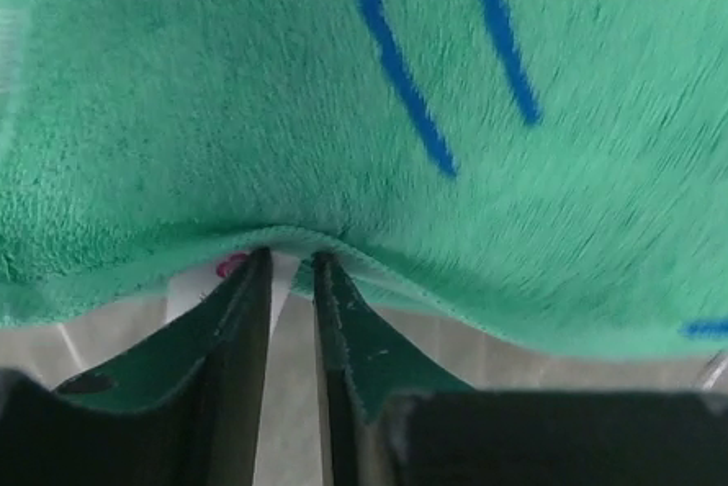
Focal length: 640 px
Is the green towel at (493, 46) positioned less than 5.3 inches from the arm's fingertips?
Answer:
Yes.
